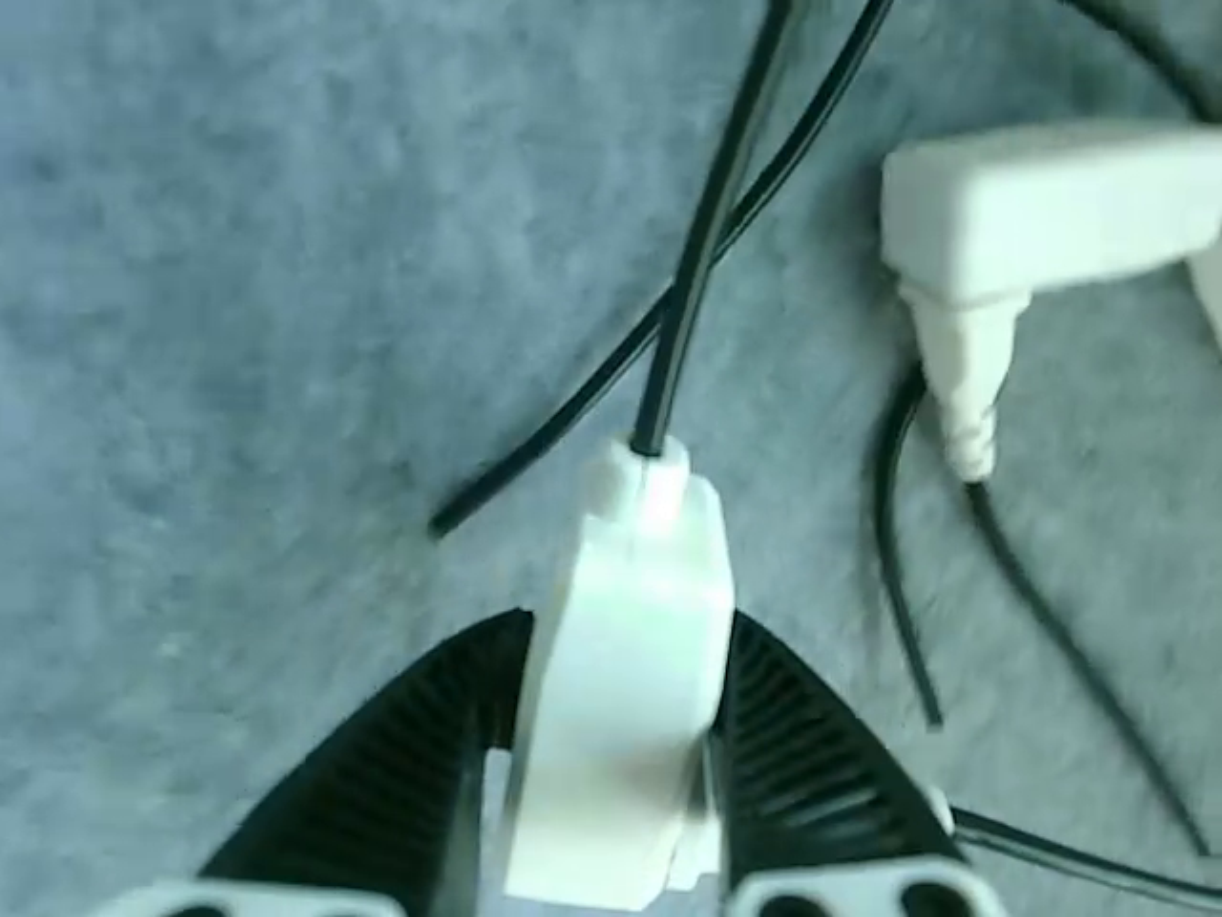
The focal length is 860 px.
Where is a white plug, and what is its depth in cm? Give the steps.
Pixel: (629, 690)
Edges: (525, 667), (725, 679)
Span in the image = √((725 − 525)² + (679 − 667)²) = 200 px
Actual span ≈ 2.5 cm
Depth = focal length × actual span ÷ span in the image = 860 × 2.5 ÷ 200 = 10.8 cm
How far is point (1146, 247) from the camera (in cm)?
14.0
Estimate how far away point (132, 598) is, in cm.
14.8
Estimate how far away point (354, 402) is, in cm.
14.9
